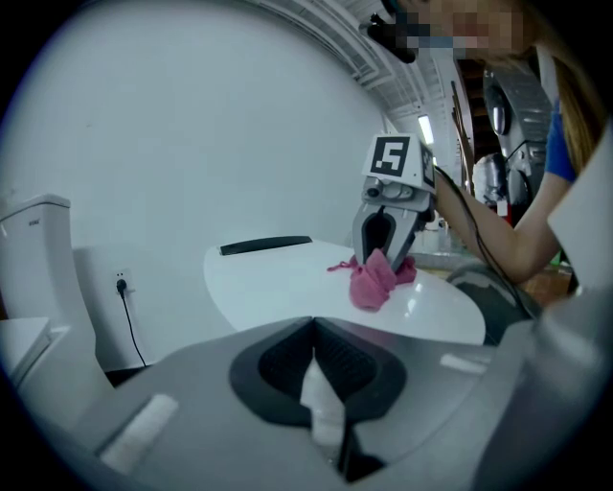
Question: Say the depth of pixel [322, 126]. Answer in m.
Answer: approx. 0.883 meters

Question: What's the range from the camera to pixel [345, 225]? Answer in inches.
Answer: approx. 42.0 inches

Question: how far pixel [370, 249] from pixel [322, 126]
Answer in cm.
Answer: approx. 111.1 centimeters

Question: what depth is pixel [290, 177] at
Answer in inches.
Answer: approx. 29.0 inches

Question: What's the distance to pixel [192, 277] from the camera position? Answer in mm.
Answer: approx. 462 millimeters

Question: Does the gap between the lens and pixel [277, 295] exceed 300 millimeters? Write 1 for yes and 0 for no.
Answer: 0

